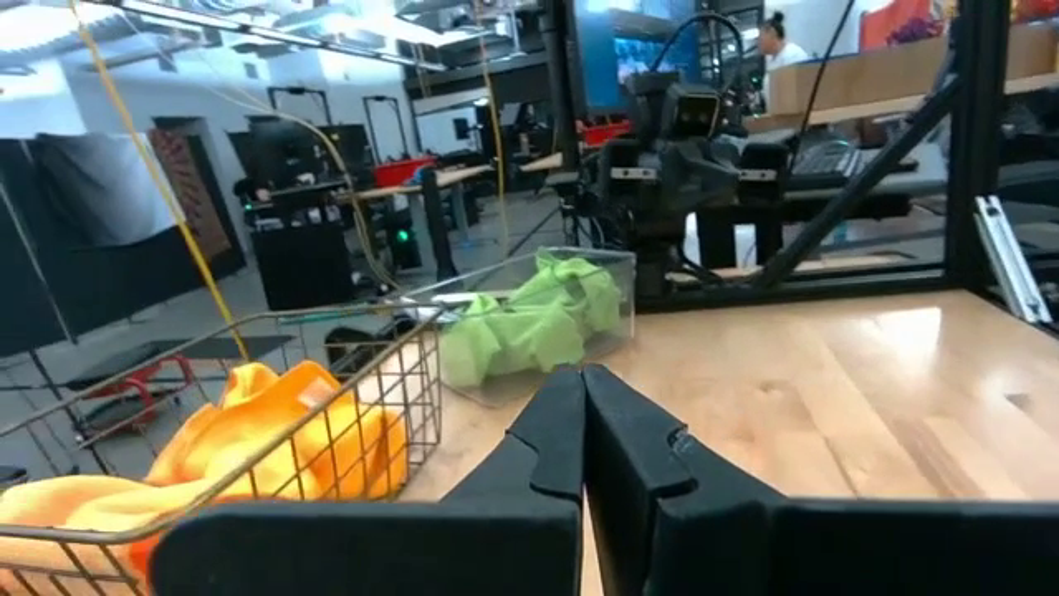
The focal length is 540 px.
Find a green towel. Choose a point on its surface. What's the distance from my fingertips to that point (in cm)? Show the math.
Where the fingertips would meet: at (583, 397), depth: about 11.0 cm
Green towel: at (527, 333), depth: about 54.7 cm
Ahead = object depth - fingertip depth = 54.7 - 11.0 = 43.7 cm
Right of the fingertips: about -1.7 cm
Down from the fingertips: about 1.1 cm
Distance = sqrt(ahead^2 + right^2 + down^2) = sqrt(43.7^2 + (-1.7)^2 + 1.1^2) = 43.7 cm
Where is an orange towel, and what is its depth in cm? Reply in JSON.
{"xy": [340, 461], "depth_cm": 35.5}
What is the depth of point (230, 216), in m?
5.581
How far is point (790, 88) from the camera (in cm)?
209.2
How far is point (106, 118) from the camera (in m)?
4.990
